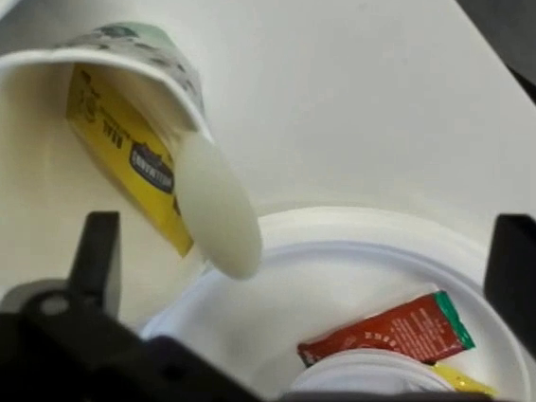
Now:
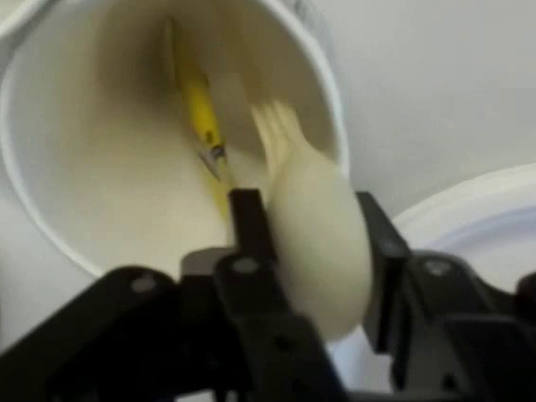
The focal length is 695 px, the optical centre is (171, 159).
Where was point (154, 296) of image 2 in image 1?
on the gripper
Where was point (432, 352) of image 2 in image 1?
on the gripper
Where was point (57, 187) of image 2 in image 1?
out of view
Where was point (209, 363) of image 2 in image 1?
on the gripper
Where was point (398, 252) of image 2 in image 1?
on the gripper
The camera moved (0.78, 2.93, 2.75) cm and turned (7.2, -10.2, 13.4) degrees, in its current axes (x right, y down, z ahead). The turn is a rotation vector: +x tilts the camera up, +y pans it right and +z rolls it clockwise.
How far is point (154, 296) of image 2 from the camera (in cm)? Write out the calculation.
Match in image 1: it moves with the camera, so can't triangulate
Estimated depth: about 11.8 cm
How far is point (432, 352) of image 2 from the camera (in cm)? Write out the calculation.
Match in image 1: it moves with the camera, so can't triangulate
Estimated depth: about 11.3 cm
